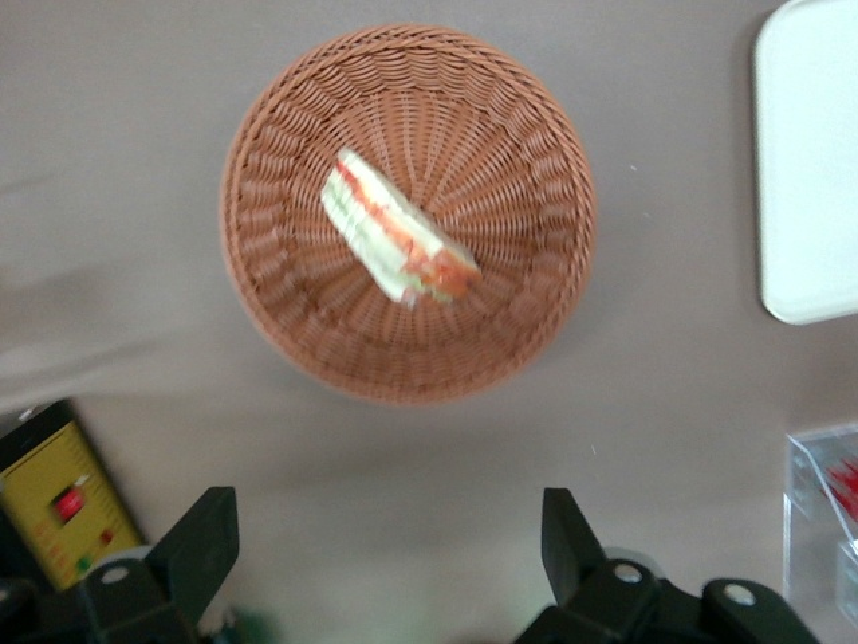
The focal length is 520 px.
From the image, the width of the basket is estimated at 28.7 centimeters.
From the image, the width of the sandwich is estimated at 5.5 centimeters.
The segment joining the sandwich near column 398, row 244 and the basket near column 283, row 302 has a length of 14.6 centimeters.
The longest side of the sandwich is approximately 14.0 centimeters.
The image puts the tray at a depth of 43.4 centimeters.
